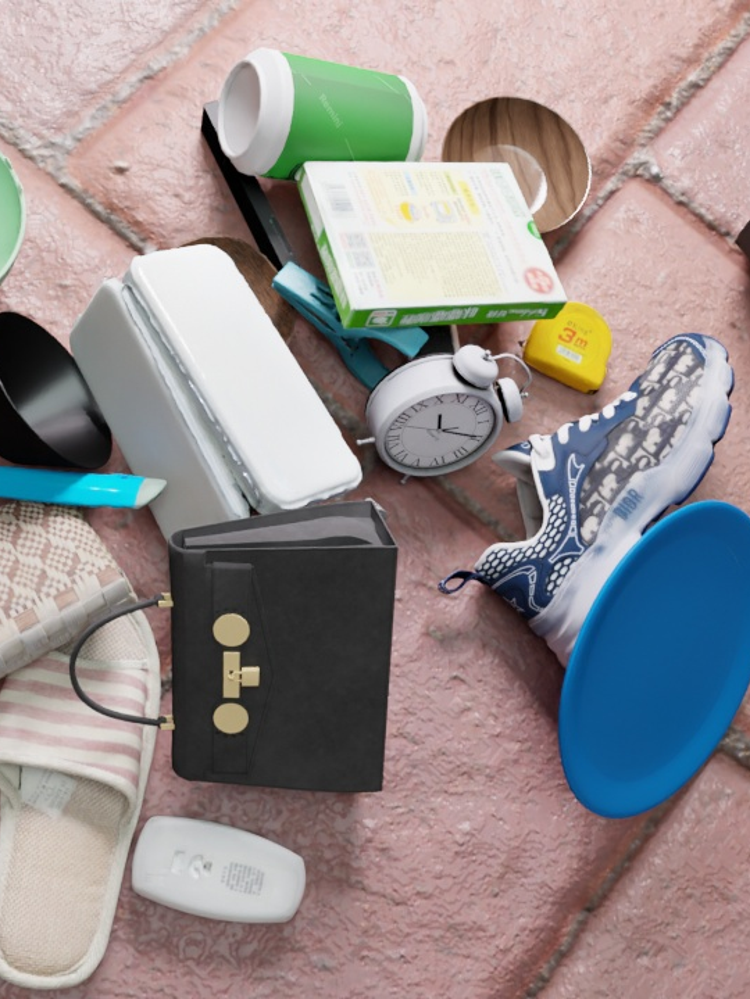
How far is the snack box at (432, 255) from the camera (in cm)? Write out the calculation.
Opposite edges: (315, 245), (542, 240)
Real size across the line of sight ~ 16.1 cm
Size in pixels = sqrt((542 - 315)**2 + (245 - 240)**2) = 227 px
Focal length ~ 1270 px
Depth = focal length * real size / size in pixels = 1270 * 16.1 / 227 = 90.1 cm
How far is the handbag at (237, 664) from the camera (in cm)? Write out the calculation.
Opposite edges: (71, 672), (390, 670)
Real size across the line of sight ~ 20.2 cm
Size in pixels = sqrt((390 - 71)**2 + (672 - 670)**2) = 319 px
Depth = focal length * real size / size in pixels = 1270 * 20.2 / 319 = 80.4 cm
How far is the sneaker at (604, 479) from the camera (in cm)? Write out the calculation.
Opposite edges: (700, 333), (504, 600)
Real size across the line of sight ~ 23.8 cm
Size in pixels = sqrt((700 - 504)**2 + (600 - 333)**2) = 331 px
Depth = focal length * real size / size in pixels = 1270 * 23.8 / 331 = 91.3 cm
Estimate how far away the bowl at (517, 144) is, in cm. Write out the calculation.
Opposite edges: (458, 115), (582, 207)
Real size across the line of sight ~ 12.1 cm
Size in pixels = sqrt((582 - 458)**2 + (207 - 115)**2) = 154 px
Depth = focal length * real size / size in pixels = 1270 * 12.1 / 154 = 99.8 cm
